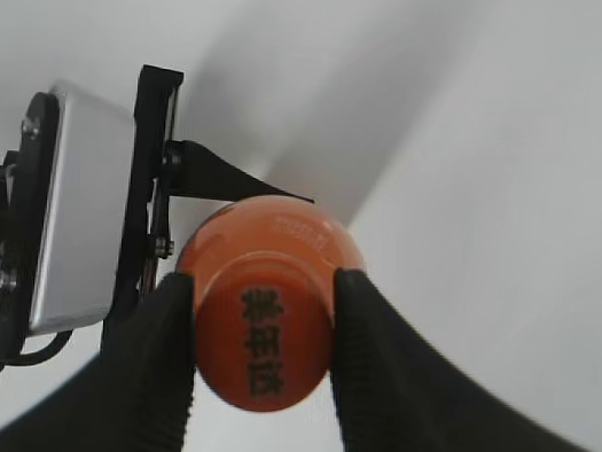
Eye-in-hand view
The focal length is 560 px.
Determine how far the end effector tips are from the cap at column 263, row 330. Use mm. Just the number. 8
